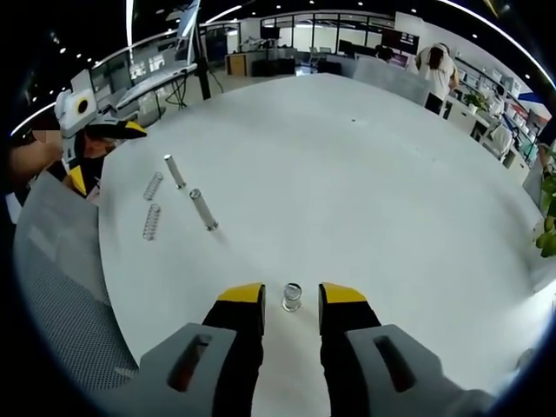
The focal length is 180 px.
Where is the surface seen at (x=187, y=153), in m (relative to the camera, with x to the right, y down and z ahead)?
(-0.197, -0.103, 0.318)

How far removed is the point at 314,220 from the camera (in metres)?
0.216

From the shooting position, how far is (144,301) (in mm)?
139

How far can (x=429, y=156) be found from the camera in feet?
1.081

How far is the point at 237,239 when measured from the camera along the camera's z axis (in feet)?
0.652

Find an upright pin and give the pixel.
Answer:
(292, 301)

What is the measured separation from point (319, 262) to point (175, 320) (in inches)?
6.46

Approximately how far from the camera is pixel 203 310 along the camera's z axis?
0.475 feet

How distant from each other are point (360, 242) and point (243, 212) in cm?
14.4

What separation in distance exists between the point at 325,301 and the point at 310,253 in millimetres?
103

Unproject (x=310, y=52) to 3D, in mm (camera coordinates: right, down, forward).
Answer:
(691, -4321, 3848)

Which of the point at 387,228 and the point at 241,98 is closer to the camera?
the point at 387,228

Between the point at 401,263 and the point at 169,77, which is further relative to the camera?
the point at 169,77

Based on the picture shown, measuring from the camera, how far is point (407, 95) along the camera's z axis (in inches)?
27.13

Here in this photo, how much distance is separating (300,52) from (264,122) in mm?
5478

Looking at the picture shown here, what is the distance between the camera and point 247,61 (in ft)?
11.339

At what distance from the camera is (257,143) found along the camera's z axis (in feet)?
1.076

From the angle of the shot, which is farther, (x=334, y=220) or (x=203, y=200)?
(x=334, y=220)
